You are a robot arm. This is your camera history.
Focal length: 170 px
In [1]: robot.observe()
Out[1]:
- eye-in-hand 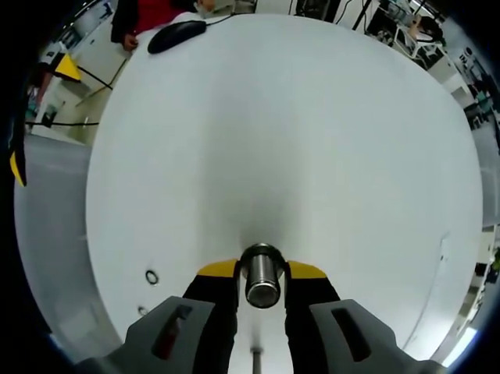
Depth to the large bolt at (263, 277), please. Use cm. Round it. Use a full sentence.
The large bolt at (263, 277) appears at a camera distance of 8 centimeters.

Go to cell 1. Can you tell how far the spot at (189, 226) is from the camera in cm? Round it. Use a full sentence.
The spot at (189, 226) sits 14 centimeters from the camera.

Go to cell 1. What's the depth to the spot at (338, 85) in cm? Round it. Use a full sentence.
The camera is separated from the spot at (338, 85) by 16 centimeters.

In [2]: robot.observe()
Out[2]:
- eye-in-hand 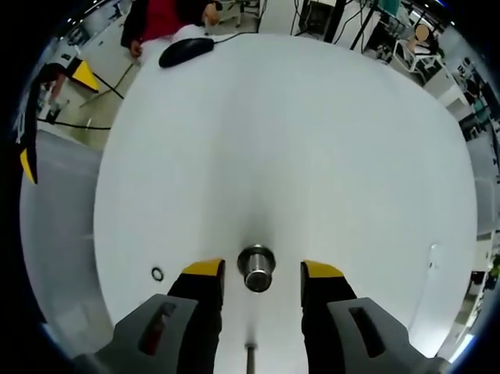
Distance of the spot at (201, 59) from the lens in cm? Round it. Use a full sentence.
The spot at (201, 59) lies at roughly 21 centimeters from the camera.

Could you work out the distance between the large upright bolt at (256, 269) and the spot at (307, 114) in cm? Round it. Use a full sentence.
From the large upright bolt at (256, 269) to the spot at (307, 114) it is 19 centimeters.

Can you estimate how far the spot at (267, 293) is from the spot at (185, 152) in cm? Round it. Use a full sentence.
In the real scene, the spot at (185, 152) and the spot at (267, 293) are separated by 18 centimeters, point to point.

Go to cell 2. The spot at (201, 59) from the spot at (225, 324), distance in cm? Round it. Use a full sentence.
Measured in 3D, the distance from the spot at (201, 59) to the spot at (225, 324) is 40 centimeters.

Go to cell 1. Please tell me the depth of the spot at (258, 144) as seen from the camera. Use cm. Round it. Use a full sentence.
The depth at the spot at (258, 144) is 15 centimeters.

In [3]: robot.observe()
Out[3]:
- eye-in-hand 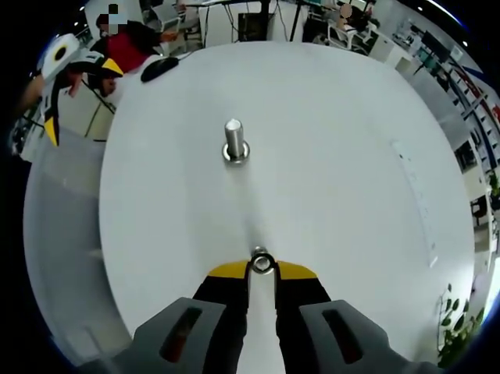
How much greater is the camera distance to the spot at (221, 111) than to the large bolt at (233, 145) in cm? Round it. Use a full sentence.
The difference in camera distance, the spot at (221, 111) minus the large bolt at (233, 145), is 7 centimeters.

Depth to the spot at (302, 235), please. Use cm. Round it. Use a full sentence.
Along the camera's viewing axis, the spot at (302, 235) is 19 centimeters out.

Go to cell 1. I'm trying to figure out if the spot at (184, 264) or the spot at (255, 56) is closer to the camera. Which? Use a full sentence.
In the comparison between the spot at (184, 264) and the spot at (255, 56), the closer to the camera is the spot at (184, 264).

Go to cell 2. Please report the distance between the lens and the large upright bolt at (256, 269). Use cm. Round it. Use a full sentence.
The estimated depth of the large upright bolt at (256, 269) from the camera is 10 centimeters.

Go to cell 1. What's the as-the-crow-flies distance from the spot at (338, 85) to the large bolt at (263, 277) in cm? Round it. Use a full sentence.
distance from the spot at (338, 85) to the large bolt at (263, 277) is roughly 22 centimeters

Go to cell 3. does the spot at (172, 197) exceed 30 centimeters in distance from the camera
Nope.

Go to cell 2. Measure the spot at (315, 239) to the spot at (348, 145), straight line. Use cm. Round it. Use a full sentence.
The actual distance between the spot at (315, 239) and the spot at (348, 145) is close to 12 centimeters.

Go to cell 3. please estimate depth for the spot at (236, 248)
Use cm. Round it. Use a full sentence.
The distance between the lens and the spot at (236, 248) is 18 centimeters.

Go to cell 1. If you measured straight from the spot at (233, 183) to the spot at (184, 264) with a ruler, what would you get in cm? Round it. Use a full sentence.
In the real scene, the spot at (233, 183) and the spot at (184, 264) are separated by 9 centimeters, point to point.

